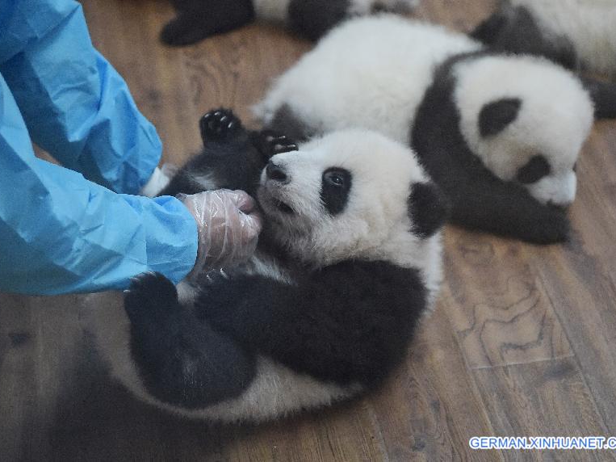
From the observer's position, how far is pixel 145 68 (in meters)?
3.09

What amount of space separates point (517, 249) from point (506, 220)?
12 centimetres

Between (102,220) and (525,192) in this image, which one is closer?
(102,220)

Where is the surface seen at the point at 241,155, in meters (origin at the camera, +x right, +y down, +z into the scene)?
(-0.23, -0.26, 2.32)

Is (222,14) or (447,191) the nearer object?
(447,191)

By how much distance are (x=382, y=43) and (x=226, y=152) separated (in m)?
0.91

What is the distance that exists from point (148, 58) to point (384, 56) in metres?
1.12

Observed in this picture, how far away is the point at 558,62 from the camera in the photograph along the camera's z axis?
10.4 feet

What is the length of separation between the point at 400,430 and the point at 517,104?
1271mm

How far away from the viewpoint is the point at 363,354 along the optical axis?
6.05ft

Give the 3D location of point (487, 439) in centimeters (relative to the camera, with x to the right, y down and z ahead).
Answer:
(54, 63, 207)

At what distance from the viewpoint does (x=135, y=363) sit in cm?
180

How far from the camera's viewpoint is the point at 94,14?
3341 millimetres

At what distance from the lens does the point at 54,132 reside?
209cm

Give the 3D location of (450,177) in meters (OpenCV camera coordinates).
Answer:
(0.54, -0.20, 2.62)

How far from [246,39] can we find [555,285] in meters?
1.82

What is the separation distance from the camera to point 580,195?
109 inches

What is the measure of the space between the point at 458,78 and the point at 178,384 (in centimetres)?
167

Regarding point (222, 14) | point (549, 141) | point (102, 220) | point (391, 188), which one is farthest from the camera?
point (222, 14)

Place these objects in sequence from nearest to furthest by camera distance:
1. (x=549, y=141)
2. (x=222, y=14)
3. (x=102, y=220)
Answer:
(x=102, y=220)
(x=549, y=141)
(x=222, y=14)

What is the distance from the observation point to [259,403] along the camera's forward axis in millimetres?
1886

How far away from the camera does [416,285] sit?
1969mm
